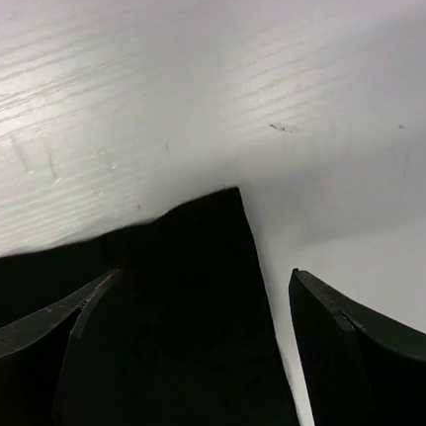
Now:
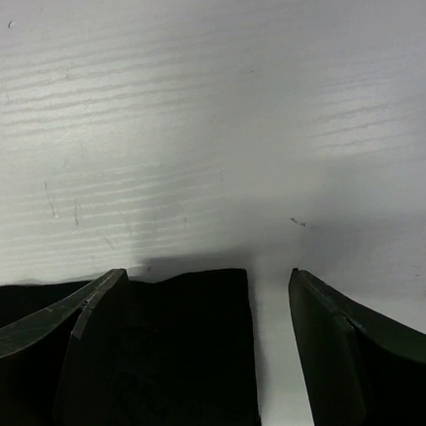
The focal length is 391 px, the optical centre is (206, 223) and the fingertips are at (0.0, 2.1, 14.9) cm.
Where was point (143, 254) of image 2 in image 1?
[131, 192]
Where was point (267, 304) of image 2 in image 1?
[263, 217]
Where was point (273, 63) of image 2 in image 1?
out of view
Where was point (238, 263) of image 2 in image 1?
[229, 181]
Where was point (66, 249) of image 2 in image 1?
[48, 205]
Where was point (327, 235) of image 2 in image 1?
[309, 136]
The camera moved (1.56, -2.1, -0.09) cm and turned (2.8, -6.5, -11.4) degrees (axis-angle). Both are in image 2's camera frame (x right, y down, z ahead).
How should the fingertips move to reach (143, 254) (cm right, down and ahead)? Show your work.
Same point in image 1: (131, 192)
Lens distortion: small
With the camera's turn undone = (131, 192) rotated by (-2.8, 6.5, 11.4) degrees = (182, 202)
Parallax in y = 202 - 254 = -52 px
Pixels from centre = 202 - 223 = -21 px
Depth = (focal length × move down - pixels from centre × move ahead) / parallax = (391 × (-2.1) - (-21) × (-0.09)) / (-52) = (-821.1 - 1.89) / (-52) = -822.99 / (-52) = 15.8 cm
Right of the camera = (x - centre x) × depth / focal length = (143 - 206) × 15.8 / 391 = -2.5 cm
Down from the camera = (y - centre y) × depth / focal length = (254 - 223) × 15.8 / 391 = 1.3 cm
From the fingertips = (right, down, depth) - fingertips = (-2.5, 1.3, 15.8) - (0.0, 2.1, 14.9) = (-2.5, -0.8, 0.9) cm
Would the fingertips close on that exact spot? maybe
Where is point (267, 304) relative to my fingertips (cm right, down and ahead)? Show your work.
Same point in image 1: (263, 217)
Lens distortion: small
With the camera's turn undone = (263, 217) rotated by (-2.8, 6.5, 11.4) degrees = (307, 252)
Parallax in y = 252 - 304 = -52 px
Pixels from centre = 252 - 223 = 29 px
Depth = (focal length × move down - pixels from centre × move ahead) / parallax = (391 × (-2.1) - 29 × (-0.09)) / (-52) = (-821.1 - (-2.61)) / (-52) = -818.49 / (-52) = 15.7 cm
Right of the camera = (x - centre x) × depth / focal length = (267 - 206) × 15.7 / 391 = 2.4 cm
Down from the camera = (y - centre y) × depth / focal length = (304 - 223) × 15.7 / 391 = 3.3 cm
From the fingertips = (right, down, depth) - fingertips = (2.4, 3.3, 15.7) - (0.0, 2.1, 14.9) = (2.4, 1.2, 0.8) cm
Would the fingertips close on that exact spot? maybe
